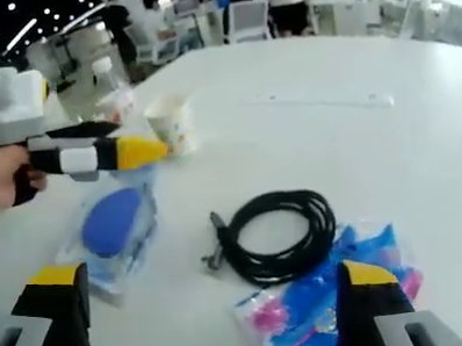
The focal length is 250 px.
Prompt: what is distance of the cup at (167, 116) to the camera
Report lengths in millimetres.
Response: 330 mm

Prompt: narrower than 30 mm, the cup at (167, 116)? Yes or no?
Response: no

